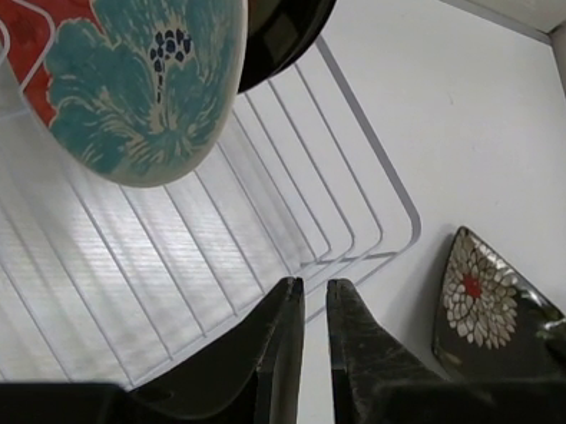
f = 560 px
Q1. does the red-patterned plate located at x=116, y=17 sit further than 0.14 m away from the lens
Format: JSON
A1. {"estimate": true}

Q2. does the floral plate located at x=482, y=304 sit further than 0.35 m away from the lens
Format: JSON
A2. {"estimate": true}

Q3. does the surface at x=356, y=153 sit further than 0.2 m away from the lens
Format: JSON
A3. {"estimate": true}

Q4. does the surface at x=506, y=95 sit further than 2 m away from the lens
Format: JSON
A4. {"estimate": false}

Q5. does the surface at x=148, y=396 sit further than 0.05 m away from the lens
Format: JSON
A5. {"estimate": true}

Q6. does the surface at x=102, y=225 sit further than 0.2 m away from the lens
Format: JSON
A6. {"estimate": true}

